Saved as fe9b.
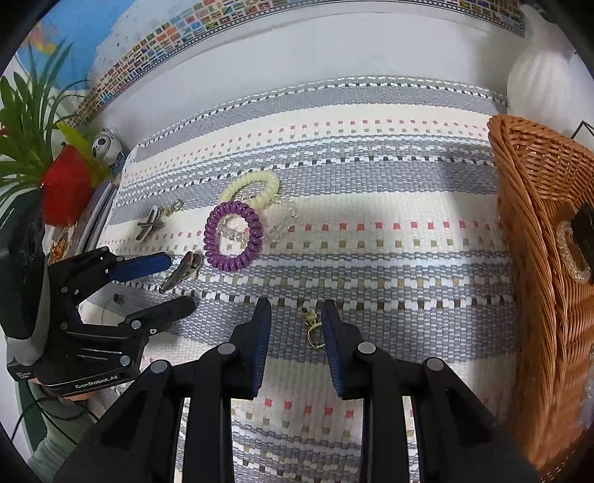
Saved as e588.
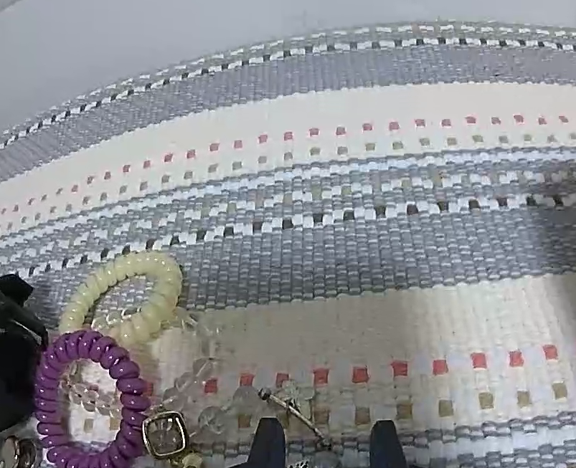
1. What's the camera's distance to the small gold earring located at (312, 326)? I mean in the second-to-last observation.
Approximately 13.6 cm.
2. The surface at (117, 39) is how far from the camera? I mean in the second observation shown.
27.2 cm, roughly.
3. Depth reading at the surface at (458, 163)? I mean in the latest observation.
The depth is 18.4 cm.
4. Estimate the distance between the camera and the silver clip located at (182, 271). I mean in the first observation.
It's roughly 18.0 cm from the lens.
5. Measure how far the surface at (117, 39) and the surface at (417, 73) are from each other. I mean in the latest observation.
19.9 cm or so.
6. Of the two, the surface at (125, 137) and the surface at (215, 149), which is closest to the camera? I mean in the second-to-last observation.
The nearer one is the surface at (215, 149).
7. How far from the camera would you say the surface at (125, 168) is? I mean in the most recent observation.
Roughly 23.3 cm.
